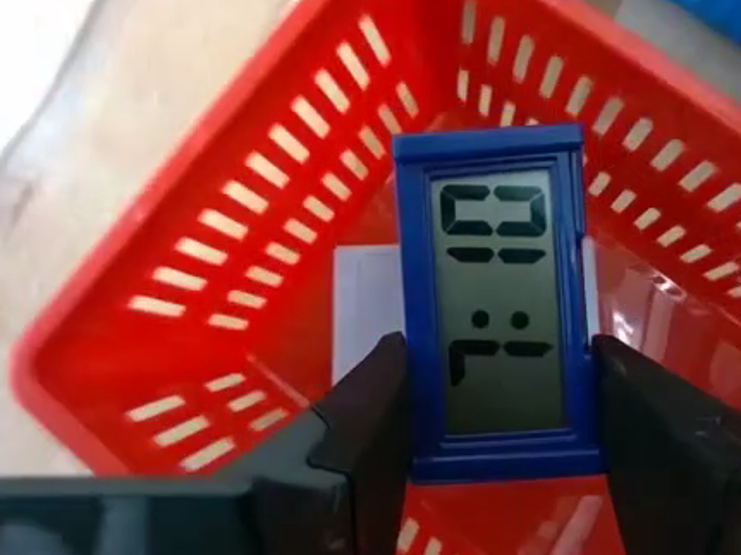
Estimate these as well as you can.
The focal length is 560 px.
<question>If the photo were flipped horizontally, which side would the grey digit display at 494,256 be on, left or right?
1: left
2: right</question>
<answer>1</answer>
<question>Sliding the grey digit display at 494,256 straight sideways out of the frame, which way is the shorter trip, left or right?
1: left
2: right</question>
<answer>2</answer>
